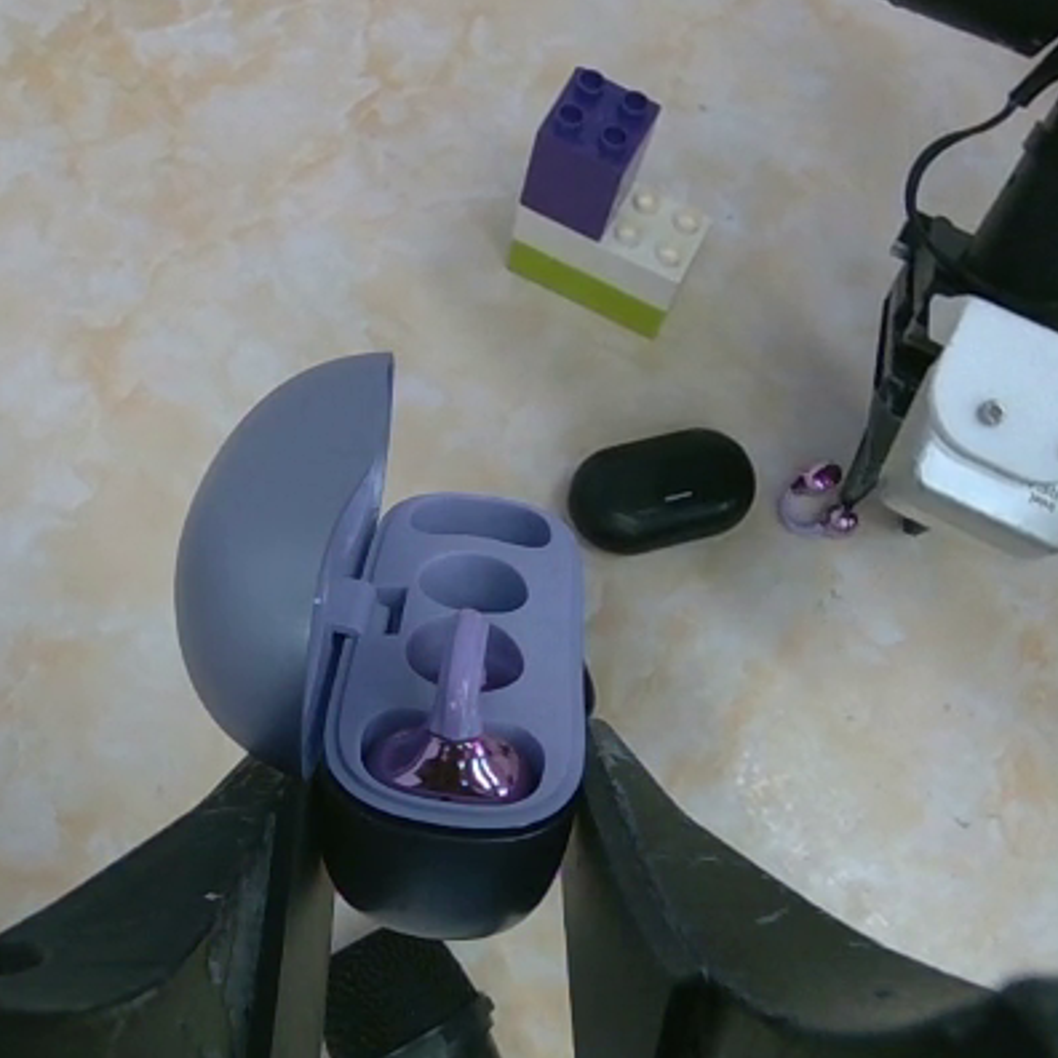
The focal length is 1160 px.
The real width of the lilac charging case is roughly 6.2 centimeters.
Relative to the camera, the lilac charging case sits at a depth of 12.6 centimeters.
